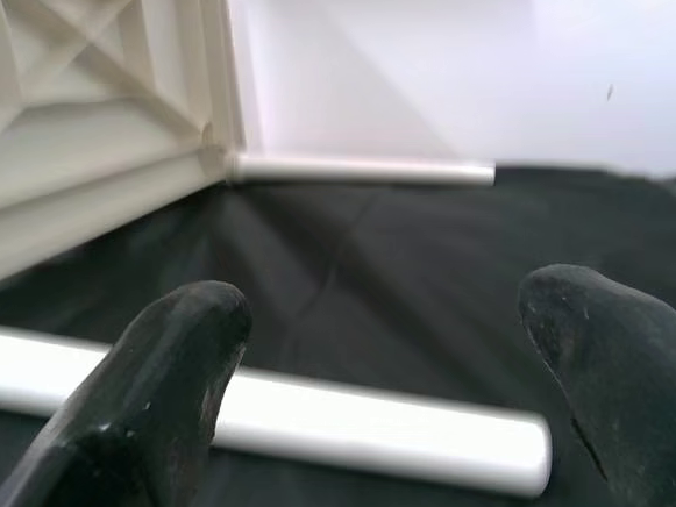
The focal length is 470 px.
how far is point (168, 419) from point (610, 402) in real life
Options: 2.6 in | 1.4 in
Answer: 2.6 in
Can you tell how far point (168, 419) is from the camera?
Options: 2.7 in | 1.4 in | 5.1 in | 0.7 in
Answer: 2.7 in
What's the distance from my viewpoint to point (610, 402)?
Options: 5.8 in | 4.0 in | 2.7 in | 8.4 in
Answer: 2.7 in
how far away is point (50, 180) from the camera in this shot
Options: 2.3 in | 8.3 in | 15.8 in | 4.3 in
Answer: 15.8 in
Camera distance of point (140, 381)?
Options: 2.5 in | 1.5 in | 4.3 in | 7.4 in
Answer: 2.5 in
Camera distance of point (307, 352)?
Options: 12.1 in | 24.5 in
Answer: 12.1 in
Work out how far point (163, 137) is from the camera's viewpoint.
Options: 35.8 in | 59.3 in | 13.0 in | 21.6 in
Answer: 21.6 in
